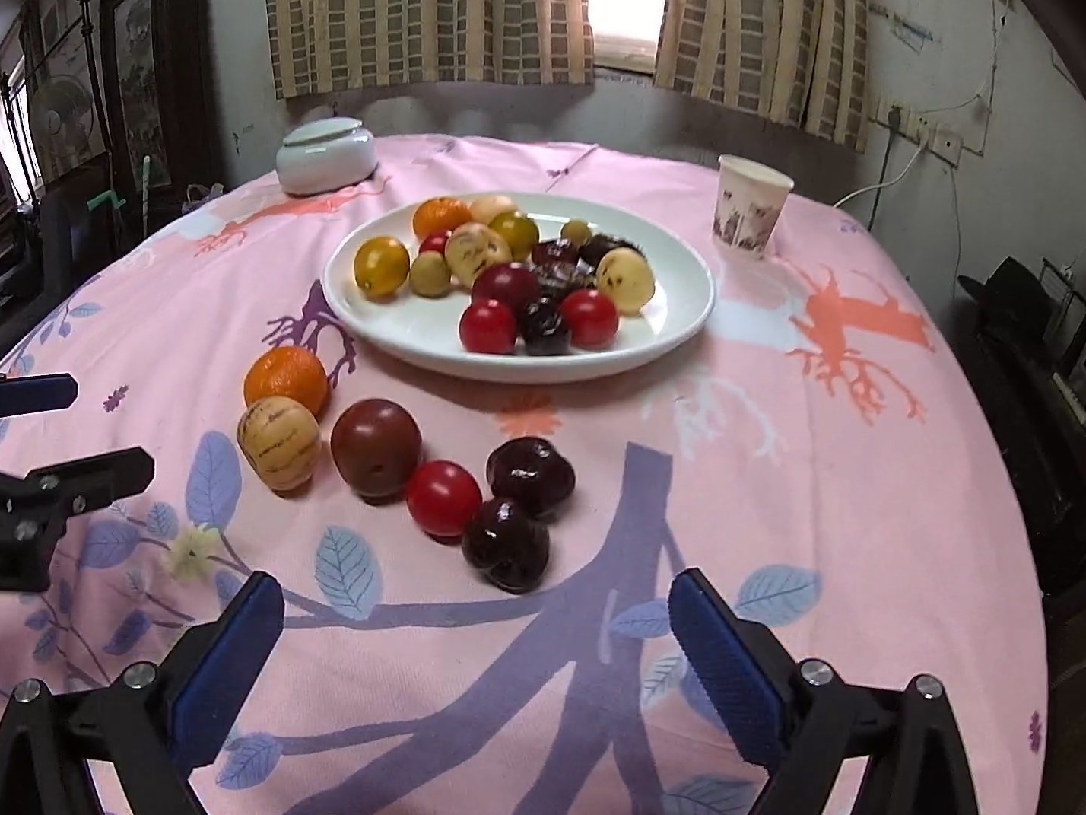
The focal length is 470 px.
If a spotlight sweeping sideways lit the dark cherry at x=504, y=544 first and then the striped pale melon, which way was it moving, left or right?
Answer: left
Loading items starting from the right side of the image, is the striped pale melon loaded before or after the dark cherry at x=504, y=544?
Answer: after
